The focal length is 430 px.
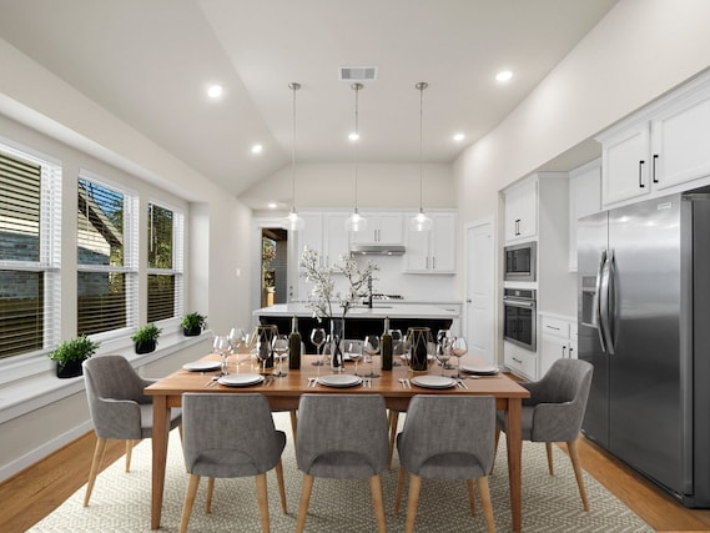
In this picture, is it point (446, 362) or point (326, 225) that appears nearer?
point (446, 362)

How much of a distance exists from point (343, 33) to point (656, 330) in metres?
2.88

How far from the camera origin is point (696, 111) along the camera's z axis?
236 centimetres

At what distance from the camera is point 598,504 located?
2.33m

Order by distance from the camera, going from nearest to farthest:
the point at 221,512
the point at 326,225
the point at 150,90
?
the point at 221,512
the point at 150,90
the point at 326,225

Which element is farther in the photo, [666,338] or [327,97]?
[327,97]

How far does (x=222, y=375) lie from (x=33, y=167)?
213cm

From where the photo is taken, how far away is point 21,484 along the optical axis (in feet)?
8.23

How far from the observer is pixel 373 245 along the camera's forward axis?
22.6 feet

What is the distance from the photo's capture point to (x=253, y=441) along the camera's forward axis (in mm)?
1881

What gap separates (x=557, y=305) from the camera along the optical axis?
444cm

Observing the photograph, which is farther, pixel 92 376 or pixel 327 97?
pixel 327 97

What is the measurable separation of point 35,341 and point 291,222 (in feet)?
7.30

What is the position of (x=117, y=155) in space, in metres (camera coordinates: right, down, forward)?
(-1.94, -0.91, 3.57)

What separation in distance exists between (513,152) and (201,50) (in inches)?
129

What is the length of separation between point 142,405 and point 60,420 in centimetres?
87

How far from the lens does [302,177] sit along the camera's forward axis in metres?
7.11

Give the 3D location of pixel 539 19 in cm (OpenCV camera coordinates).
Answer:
(132, -176, 310)

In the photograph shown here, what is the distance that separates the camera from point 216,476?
6.18ft

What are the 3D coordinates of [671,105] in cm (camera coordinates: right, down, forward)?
(186, -94, 253)

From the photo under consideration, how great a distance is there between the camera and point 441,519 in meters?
2.16

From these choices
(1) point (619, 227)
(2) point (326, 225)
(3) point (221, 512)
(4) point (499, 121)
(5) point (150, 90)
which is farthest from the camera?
(2) point (326, 225)

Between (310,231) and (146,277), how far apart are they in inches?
114
